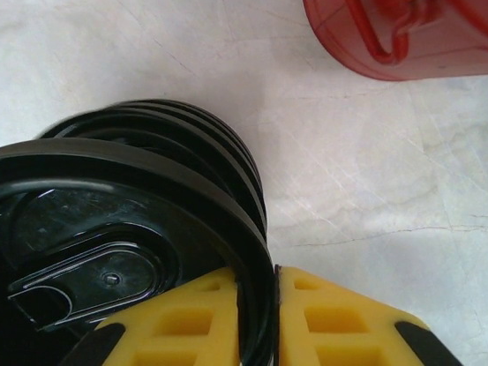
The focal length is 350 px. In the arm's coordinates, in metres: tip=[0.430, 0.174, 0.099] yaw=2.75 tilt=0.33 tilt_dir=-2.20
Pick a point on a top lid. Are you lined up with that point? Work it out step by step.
Top lid: pixel (107, 242)
Where the gripper would land: (258, 286)
Error right in the image: about -0.040 m
Error up in the image: about 0.012 m
Image right, in the arm's axes = (cos(yaw), sin(yaw)) = (cos(2.75), sin(2.75)) = (-0.924, 0.382)
Image up, in the arm's axes = (-sin(yaw), cos(yaw)) = (-0.382, -0.924)
Move = error right * image right + error up * image up = -0.040 * (-0.924, 0.382) + 0.012 * (-0.382, -0.924) = (0.032, -0.026) m
Goal = tip + move = (0.430, 0.174) + (0.032, -0.026) = (0.462, 0.148) m
Distance to move = sqrt(0.032^2 + (-0.026)^2) = 0.041 m
Lined up (within 0.02 m)? 0.041 >= 0.02, so no
